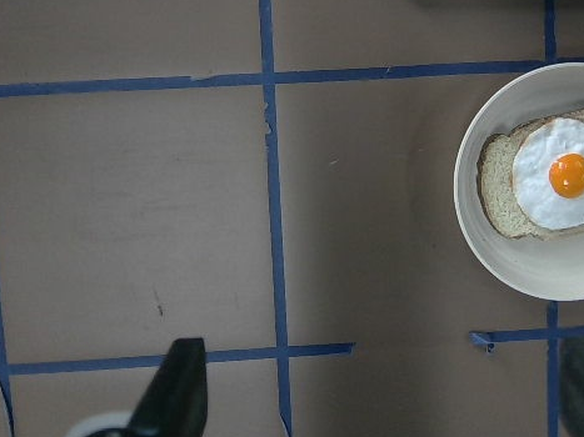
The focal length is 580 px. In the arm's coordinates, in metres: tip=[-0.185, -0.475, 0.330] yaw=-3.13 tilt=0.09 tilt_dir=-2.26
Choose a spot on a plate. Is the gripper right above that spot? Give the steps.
Plate: at (580, 266)
Spot straight below the gripper: (328, 194)
Gap right in the image: about 0.218 m
Gap up in the image: about -0.069 m
Image right, in the arm's axes = (cos(yaw), sin(yaw)) = (cos(-3.13), sin(-3.13)) = (-1.000, -0.012)
Image up, in the arm's axes = (-sin(yaw), cos(yaw)) = (0.012, -1.000)
Move = gap right * image right + gap up * image up = 0.218 * (-1.000, -0.012) + (-0.069) * (0.012, -1.000) = (-0.219, 0.066) m
Target = tip + move = (-0.185, -0.475) + (-0.219, 0.066) = (-0.404, -0.409) m
Length of the move = sqrt((-0.219)^2 + 0.066^2) = 0.229 m
Lined up (within 0.02 m)? 0.229 >= 0.02, so no
